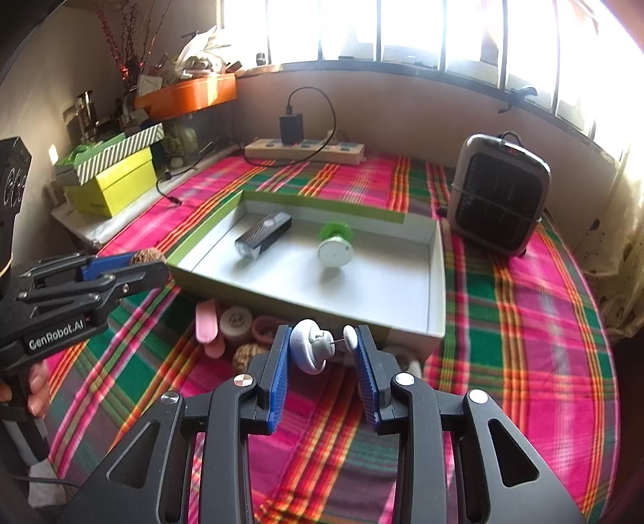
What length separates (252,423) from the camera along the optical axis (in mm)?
64

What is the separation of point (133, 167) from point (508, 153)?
1.998 feet

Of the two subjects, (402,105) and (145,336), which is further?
(402,105)

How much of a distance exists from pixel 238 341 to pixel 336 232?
0.445 feet

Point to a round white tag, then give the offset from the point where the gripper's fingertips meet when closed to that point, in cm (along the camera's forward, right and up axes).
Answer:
[236, 323], offset (4.5, -6.3, -0.3)

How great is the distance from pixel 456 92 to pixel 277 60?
1.414ft

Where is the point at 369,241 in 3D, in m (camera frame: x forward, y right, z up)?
(0.265, 0.053, 0.030)

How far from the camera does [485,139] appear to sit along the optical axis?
19.6cm

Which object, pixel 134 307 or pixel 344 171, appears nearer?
pixel 134 307

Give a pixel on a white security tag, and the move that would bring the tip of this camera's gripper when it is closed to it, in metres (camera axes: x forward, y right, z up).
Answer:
[310,350], offset (-0.027, -0.005, 0.002)

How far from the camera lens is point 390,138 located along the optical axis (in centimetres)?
48.3

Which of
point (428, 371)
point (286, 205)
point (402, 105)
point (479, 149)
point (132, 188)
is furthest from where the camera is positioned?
point (402, 105)

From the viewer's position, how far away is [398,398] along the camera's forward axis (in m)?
0.07

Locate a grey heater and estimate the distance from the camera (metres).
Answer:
[499,194], 0.209 metres

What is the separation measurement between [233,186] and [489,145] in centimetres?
37.9

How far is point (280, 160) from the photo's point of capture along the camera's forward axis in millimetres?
471

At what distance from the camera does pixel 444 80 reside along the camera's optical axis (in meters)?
0.35

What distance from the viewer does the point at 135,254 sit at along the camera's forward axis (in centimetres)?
14.1

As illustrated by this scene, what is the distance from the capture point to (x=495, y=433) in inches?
1.89

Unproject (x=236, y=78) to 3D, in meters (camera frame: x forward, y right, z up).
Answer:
(0.477, -0.218, 0.498)
